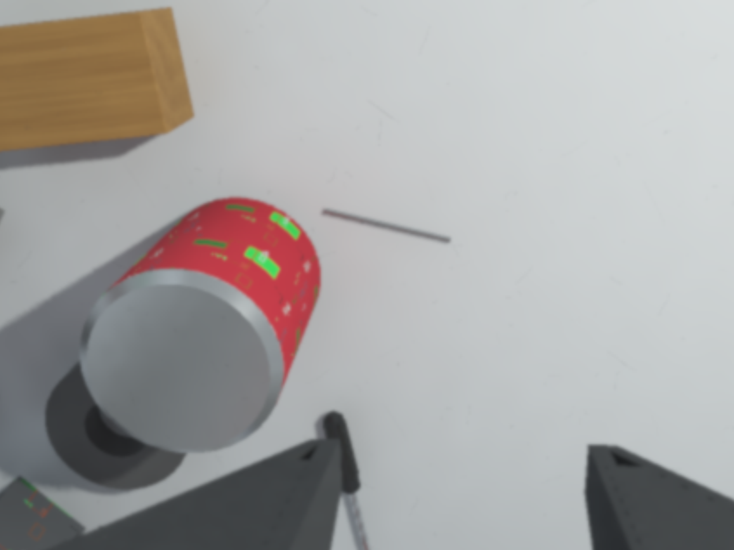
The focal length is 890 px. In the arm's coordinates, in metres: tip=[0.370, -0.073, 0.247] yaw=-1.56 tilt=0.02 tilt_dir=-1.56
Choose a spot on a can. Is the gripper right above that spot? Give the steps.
Can: at (203, 327)
Spot straight below the gripper: (455, 104)
Gap right in the image ~ -0.089 m
Gap up in the image ~ -0.062 m
Image right, in the arm's axes = (cos(yaw), sin(yaw)) = (cos(-1.56), sin(-1.56)) = (0.011, -1.000)
Image up, in the arm's axes = (-sin(yaw), cos(yaw)) = (1.000, 0.011)
Move = gap right * image right + gap up * image up = -0.089 * (0.011, -1.000) + (-0.062) * (1.000, 0.011) = (-0.063, 0.088) m
Target = tip + move = (0.370, -0.073) + (-0.063, 0.088) = (0.307, 0.015) m
Length of the move = sqrt((-0.063)**2 + 0.088**2) = 0.108 m
Lined up (within 0.02 m)? 0.108 >= 0.02, so no
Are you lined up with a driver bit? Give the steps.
Driver bit: at (387, 224)
Spot straight below the gripper: (455, 104)
Gap right in the image ~ -0.031 m
Gap up in the image ~ -0.055 m
Image right, in the arm's axes = (cos(yaw), sin(yaw)) = (cos(-1.56), sin(-1.56)) = (0.011, -1.000)
Image up, in the arm's axes = (-sin(yaw), cos(yaw)) = (1.000, 0.011)
Move = gap right * image right + gap up * image up = -0.031 * (0.011, -1.000) + (-0.055) * (1.000, 0.011) = (-0.055, 0.030) m
Target = tip + move = (0.370, -0.073) + (-0.055, 0.030) = (0.315, -0.043) m
Length of the move = sqrt((-0.055)**2 + 0.030**2) = 0.063 m
Lined up (within 0.02 m)? 0.063 >= 0.02, so no
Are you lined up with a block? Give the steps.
Block: at (70, 80)
Spot straight below the gripper: (455, 104)
Gap right in the image ~ -0.152 m
Gap up in the image ~ 0.014 m
Image right, in the arm's axes = (cos(yaw), sin(yaw)) = (cos(-1.56), sin(-1.56)) = (0.011, -1.000)
Image up, in the arm's axes = (-sin(yaw), cos(yaw)) = (1.000, 0.011)
Move = gap right * image right + gap up * image up = -0.152 * (0.011, -1.000) + 0.014 * (1.000, 0.011) = (0.012, 0.152) m
Target = tip + move = (0.370, -0.073) + (0.012, 0.152) = (0.382, 0.079) m
Length of the move = sqrt(0.012**2 + 0.152**2) = 0.152 m
Lined up (within 0.02 m)? 0.152 >= 0.02, so no
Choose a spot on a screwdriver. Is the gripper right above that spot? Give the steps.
Screwdriver: at (351, 469)
Spot straight below the gripper: (455, 104)
Gap right in the image ~ -0.050 m
Gap up in the image ~ -0.181 m
Image right, in the arm's axes = (cos(yaw), sin(yaw)) = (cos(-1.56), sin(-1.56)) = (0.011, -1.000)
Image up, in the arm's axes = (-sin(yaw), cos(yaw)) = (1.000, 0.011)
Move = gap right * image right + gap up * image up = -0.050 * (0.011, -1.000) + (-0.181) * (1.000, 0.011) = (-0.182, 0.048) m
Target = tip + move = (0.370, -0.073) + (-0.182, 0.048) = (0.188, -0.025) m
Length of the move = sqrt((-0.182)**2 + 0.048**2) = 0.188 m
Lined up (within 0.02 m)? 0.188 >= 0.02, so no
